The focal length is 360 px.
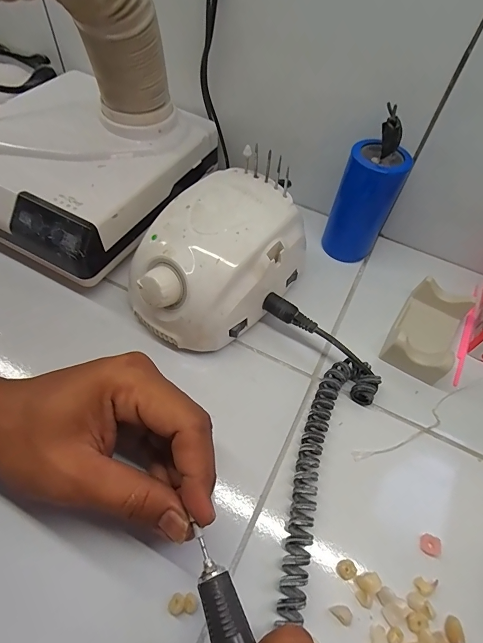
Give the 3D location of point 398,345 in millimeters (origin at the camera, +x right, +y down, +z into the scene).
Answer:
(120, 18, 277)

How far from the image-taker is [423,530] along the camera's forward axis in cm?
23.4

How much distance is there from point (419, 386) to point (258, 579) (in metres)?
0.185

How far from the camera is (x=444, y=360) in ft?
0.885

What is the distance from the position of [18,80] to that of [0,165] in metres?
0.145

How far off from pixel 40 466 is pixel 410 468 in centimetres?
23.4

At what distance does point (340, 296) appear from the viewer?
339 mm

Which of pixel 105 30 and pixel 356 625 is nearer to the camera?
pixel 356 625

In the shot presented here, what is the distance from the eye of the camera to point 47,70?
392 mm

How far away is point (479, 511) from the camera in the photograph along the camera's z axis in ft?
0.793

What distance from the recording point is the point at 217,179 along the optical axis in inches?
11.59

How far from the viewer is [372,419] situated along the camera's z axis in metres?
0.274

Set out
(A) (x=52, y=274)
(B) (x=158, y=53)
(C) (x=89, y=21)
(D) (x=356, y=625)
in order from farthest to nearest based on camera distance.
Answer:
(A) (x=52, y=274) > (B) (x=158, y=53) > (C) (x=89, y=21) > (D) (x=356, y=625)

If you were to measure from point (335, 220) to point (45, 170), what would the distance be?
0.876 feet

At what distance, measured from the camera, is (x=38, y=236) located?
289mm

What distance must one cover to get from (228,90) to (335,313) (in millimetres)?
248

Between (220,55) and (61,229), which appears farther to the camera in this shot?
(220,55)

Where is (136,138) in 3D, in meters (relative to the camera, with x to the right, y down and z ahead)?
(-0.094, -0.165, 0.323)

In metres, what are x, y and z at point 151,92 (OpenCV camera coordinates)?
(-0.075, -0.191, 0.301)

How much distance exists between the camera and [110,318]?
12.39 inches

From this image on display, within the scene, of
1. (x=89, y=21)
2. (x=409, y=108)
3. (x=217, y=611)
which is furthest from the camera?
(x=409, y=108)

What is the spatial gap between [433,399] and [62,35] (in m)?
0.607

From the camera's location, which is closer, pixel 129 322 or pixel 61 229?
pixel 61 229
